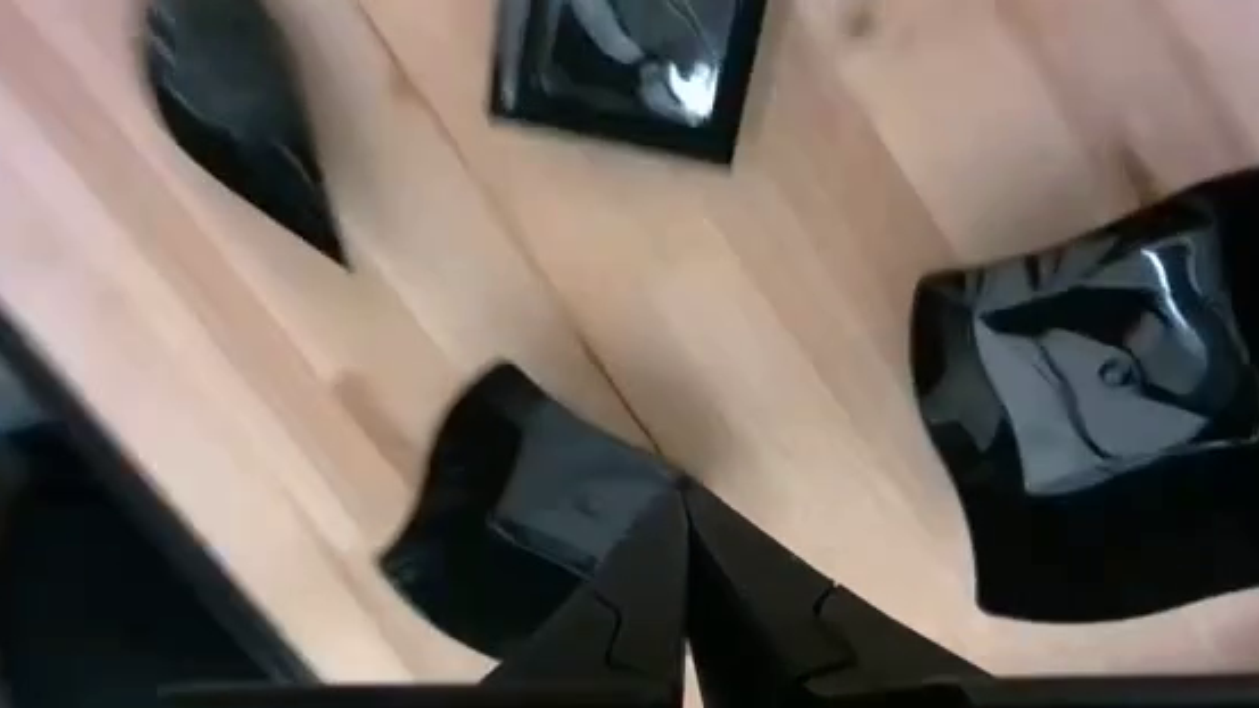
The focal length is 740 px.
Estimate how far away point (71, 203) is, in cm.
24.4
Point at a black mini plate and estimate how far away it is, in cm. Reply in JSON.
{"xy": [618, 69], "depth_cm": 17.1}
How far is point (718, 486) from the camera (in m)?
0.217
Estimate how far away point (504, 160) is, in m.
0.199
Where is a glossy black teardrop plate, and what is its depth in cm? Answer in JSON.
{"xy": [217, 58], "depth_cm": 19.8}
